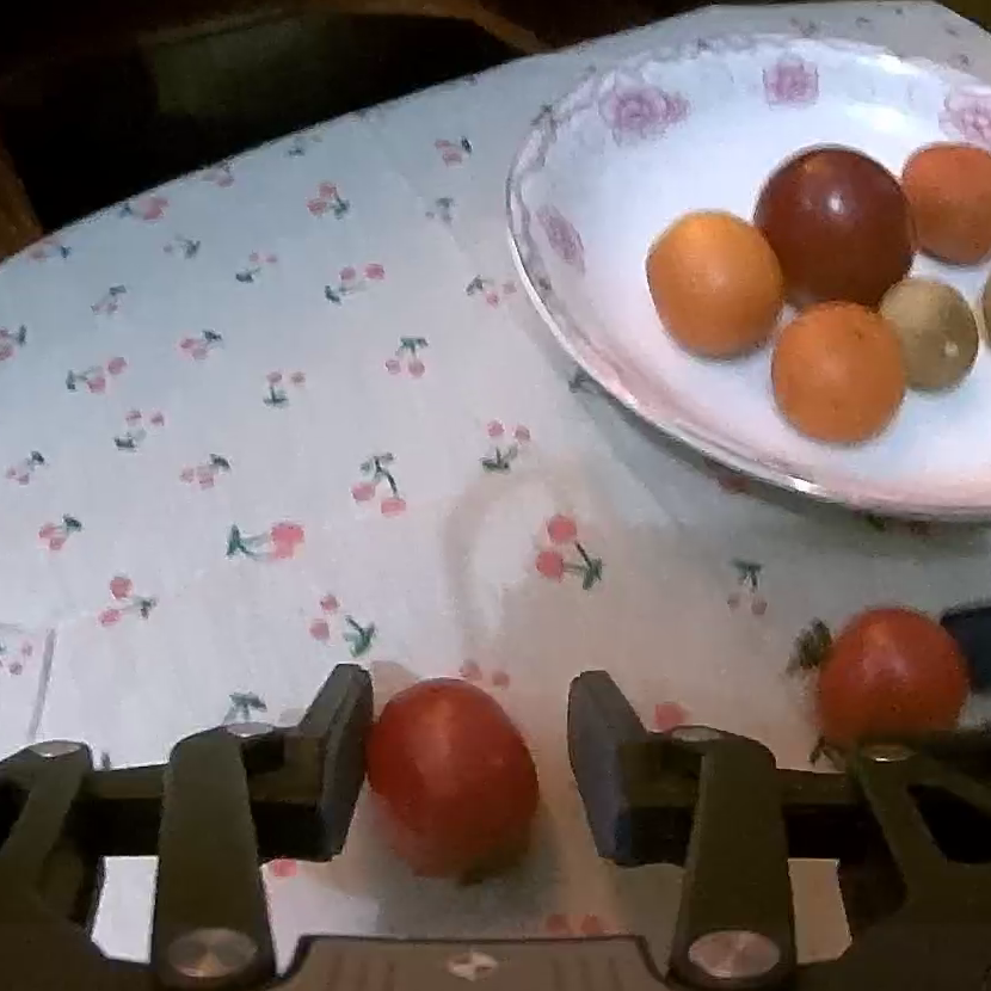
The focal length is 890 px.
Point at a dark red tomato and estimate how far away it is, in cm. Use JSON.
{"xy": [453, 771], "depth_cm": 13.6}
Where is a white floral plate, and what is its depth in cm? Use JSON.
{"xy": [665, 135], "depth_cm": 24.5}
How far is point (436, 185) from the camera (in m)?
0.27
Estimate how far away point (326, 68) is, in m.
0.35
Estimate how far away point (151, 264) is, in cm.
26.3
